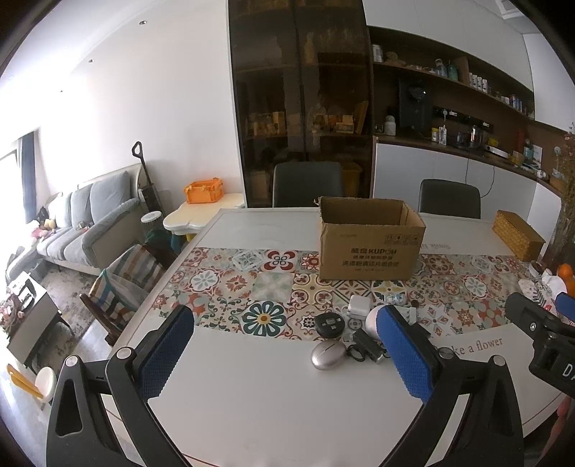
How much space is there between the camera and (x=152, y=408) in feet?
0.816

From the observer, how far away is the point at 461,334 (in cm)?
32.2

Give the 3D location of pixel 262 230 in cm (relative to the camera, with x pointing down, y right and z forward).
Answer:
(-4.8, -7.5, 74.1)

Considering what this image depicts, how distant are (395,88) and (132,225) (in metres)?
2.501

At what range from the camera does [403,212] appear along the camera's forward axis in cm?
51.0

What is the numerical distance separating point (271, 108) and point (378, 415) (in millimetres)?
1492

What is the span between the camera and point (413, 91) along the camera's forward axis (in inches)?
41.62

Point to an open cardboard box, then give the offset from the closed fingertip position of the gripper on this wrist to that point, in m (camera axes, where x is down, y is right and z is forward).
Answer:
(370, 248), offset (-0.026, 0.182, 0.315)

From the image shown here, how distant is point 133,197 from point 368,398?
2.375 meters

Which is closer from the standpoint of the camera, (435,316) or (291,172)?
(435,316)

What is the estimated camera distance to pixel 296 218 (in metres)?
0.796

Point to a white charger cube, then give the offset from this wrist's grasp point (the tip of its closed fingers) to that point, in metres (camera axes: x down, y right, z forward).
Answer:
(358, 306), offset (0.086, 0.143, 0.269)

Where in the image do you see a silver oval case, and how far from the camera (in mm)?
(327, 355), 321 mm

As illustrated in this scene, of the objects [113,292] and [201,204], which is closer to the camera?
[113,292]

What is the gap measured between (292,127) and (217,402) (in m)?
1.397

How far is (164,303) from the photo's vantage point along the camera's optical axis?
1.530 ft

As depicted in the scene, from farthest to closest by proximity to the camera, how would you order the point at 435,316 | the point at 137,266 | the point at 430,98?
the point at 430,98, the point at 137,266, the point at 435,316

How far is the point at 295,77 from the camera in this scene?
3.474 ft

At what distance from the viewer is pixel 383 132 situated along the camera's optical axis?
1.221 metres

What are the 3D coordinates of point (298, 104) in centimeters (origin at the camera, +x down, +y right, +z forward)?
(-86.2, 7.9, 116.4)
